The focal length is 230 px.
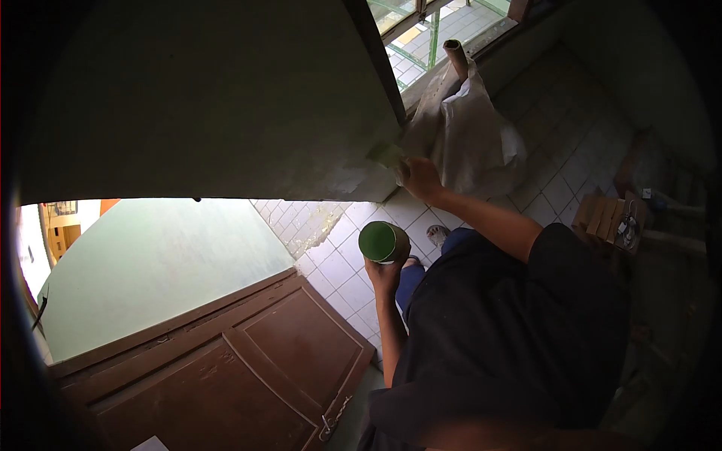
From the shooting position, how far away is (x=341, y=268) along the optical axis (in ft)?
5.127

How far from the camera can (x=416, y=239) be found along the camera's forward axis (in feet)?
4.656

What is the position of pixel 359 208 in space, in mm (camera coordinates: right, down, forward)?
(-72, -112, 1498)

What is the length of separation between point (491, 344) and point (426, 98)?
0.640 metres

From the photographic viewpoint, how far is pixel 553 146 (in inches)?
42.34

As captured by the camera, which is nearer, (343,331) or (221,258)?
(221,258)

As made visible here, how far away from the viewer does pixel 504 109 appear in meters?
1.178

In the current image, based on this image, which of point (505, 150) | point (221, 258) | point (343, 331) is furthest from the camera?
point (343, 331)

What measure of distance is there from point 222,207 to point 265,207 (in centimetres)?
44.0

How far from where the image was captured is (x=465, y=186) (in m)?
0.942

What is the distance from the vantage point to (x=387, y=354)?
454 mm

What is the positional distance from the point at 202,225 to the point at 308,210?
2.766ft

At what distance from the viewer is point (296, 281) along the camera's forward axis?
1563mm

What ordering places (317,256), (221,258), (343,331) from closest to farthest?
(221,258) → (343,331) → (317,256)

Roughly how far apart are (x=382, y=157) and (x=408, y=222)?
0.857 m

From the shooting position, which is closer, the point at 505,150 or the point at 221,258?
the point at 505,150

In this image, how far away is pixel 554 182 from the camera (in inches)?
43.64

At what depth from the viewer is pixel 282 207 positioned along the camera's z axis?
6.196ft

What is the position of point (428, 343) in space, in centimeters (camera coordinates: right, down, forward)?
(8.6, 17.7, 30.8)

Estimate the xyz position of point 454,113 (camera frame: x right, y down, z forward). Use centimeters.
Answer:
(25.3, -34.0, 60.6)

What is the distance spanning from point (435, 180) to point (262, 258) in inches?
58.50

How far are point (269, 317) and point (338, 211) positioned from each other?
2.961 ft
